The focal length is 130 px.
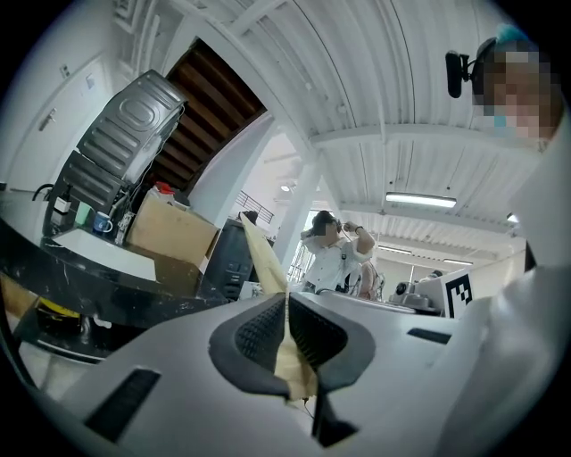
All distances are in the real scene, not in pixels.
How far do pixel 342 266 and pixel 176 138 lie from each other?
8.545 ft

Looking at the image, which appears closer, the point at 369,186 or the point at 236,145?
the point at 236,145

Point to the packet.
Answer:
[260, 257]

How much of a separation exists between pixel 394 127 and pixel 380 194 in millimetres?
1456

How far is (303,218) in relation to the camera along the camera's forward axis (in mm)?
1782

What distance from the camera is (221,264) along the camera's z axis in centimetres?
128.5

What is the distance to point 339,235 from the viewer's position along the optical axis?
96.0 cm

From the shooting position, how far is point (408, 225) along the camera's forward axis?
8.992 ft

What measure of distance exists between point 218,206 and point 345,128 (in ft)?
5.983

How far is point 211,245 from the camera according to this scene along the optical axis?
929mm

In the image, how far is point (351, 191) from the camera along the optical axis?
262.4 cm

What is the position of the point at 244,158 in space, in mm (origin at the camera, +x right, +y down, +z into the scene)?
(-459, -765, 1349)

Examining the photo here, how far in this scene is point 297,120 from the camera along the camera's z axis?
4.600ft

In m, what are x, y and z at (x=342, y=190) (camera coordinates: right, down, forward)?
(1.222, -0.807, 2.728)

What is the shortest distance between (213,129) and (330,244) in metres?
2.115

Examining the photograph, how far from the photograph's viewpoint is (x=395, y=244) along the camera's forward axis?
3485 millimetres

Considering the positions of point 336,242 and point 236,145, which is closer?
point 336,242
